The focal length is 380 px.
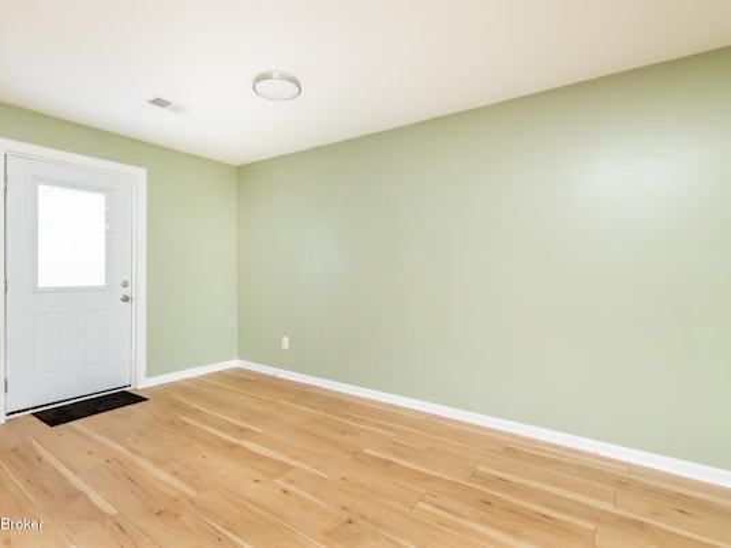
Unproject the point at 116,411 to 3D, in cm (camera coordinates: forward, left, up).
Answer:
(306, 211, -116)

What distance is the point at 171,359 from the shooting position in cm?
392

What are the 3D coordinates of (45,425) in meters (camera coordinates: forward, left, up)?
(2.71, 2.44, -1.16)

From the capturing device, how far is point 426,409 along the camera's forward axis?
130 inches

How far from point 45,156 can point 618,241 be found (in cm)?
437

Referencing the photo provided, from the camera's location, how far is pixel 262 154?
166 inches

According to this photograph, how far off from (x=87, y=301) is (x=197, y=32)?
2616mm

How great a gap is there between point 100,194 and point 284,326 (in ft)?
7.30

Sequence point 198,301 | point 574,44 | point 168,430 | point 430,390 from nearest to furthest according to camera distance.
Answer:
point 574,44 < point 168,430 < point 430,390 < point 198,301

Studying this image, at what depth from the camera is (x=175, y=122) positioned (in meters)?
3.21

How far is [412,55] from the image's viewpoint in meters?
2.33

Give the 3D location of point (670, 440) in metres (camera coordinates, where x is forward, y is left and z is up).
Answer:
(2.47, -1.85, -1.02)

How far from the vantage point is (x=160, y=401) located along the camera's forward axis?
333 cm

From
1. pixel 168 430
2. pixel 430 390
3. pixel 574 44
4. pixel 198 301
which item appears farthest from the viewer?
pixel 198 301

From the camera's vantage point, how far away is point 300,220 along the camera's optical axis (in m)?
4.11

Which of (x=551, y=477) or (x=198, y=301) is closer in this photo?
(x=551, y=477)

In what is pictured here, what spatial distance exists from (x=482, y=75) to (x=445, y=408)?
8.29 ft

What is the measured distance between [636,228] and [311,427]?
8.61 feet

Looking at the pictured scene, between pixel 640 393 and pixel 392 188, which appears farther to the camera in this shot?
pixel 392 188

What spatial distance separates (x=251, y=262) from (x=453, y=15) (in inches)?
132

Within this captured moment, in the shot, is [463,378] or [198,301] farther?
[198,301]

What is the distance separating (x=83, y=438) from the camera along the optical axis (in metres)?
2.56

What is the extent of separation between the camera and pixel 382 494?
2.10m
